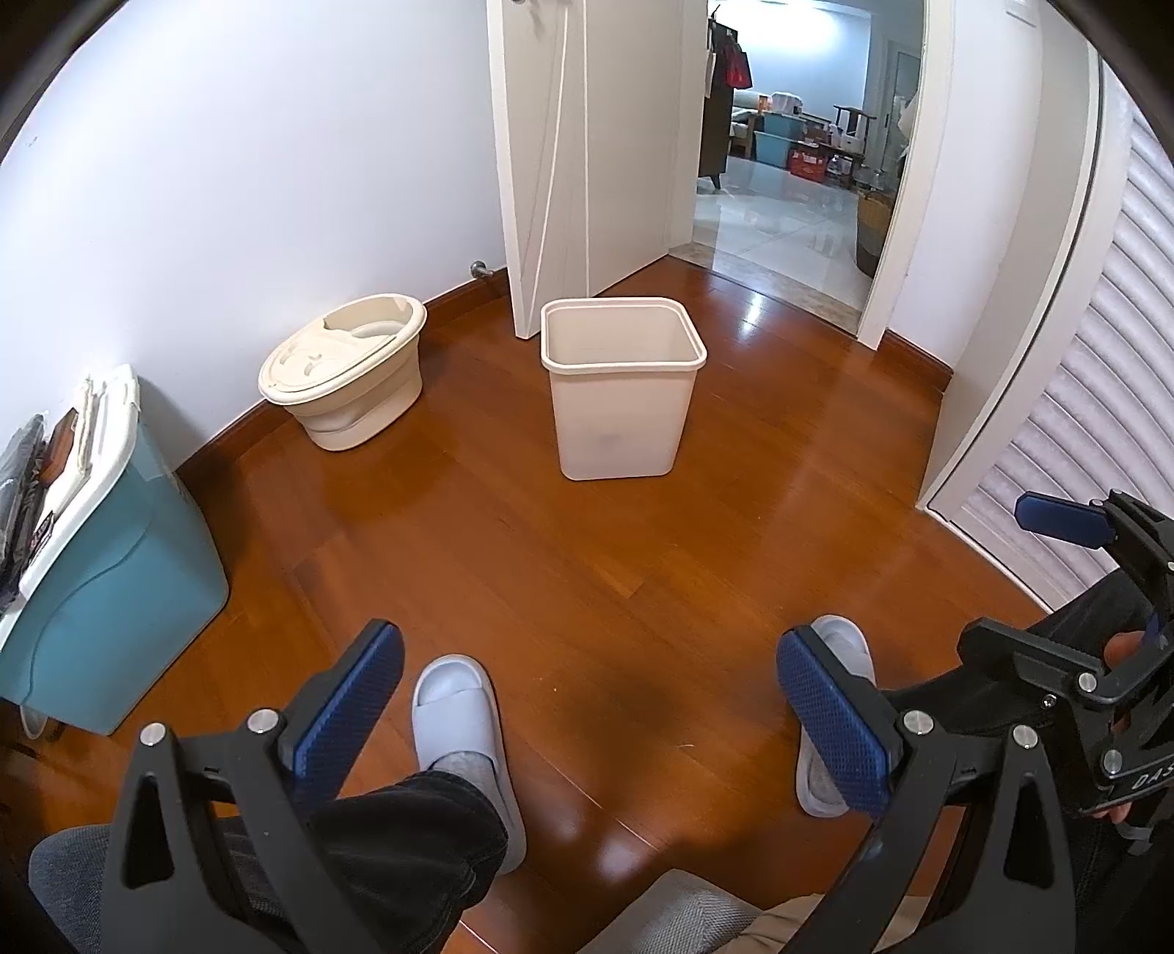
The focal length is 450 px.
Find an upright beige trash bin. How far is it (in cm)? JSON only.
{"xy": [622, 388], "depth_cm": 64.2}
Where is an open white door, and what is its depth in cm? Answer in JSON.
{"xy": [579, 147], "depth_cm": 85.1}
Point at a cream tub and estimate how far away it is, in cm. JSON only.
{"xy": [344, 382], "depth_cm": 71.1}
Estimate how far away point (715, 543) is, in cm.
72.4
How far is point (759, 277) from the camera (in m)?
1.431
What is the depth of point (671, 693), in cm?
57.1
